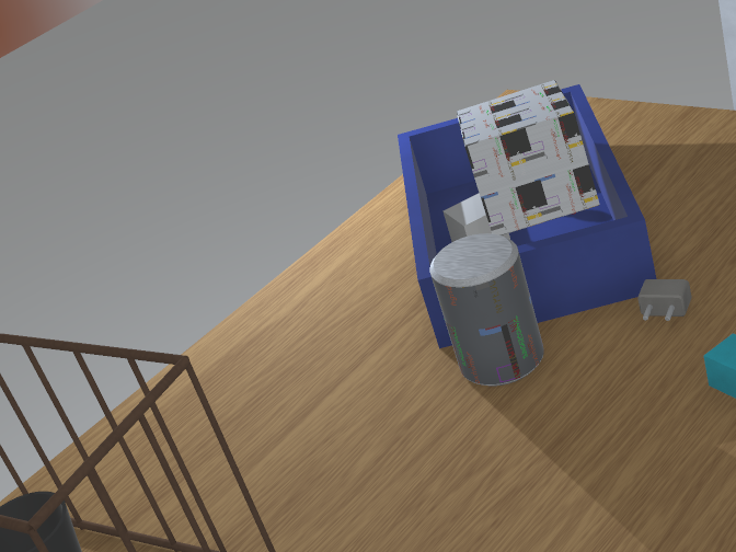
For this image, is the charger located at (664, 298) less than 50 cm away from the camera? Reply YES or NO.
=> NO
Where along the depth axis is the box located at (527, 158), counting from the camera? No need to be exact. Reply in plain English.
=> Roughly 107 cm.
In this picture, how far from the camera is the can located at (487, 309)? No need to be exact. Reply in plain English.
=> 98 cm from the camera.
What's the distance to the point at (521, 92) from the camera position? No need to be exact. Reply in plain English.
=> 117 cm from the camera.
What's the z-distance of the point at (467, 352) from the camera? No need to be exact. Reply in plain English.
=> It's about 102 cm away.
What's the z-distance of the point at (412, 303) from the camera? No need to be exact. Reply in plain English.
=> It's roughly 117 cm from the lens.
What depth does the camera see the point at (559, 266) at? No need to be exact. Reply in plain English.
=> Roughly 106 cm from the viewpoint.
